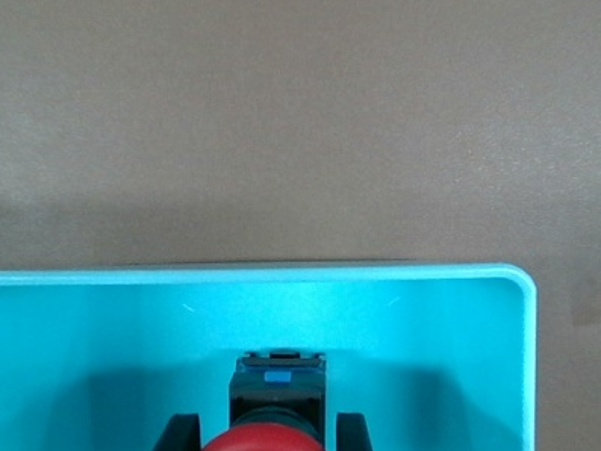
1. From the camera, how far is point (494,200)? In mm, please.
It's roughly 207 mm from the lens.
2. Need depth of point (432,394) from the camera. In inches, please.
Approximately 8.3 in.
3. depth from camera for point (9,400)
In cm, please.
16.2 cm, roughly.
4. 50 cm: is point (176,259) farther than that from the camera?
Nope.
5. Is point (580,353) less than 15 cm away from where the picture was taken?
Nope.
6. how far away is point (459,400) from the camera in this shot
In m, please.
Depth: 0.188 m.
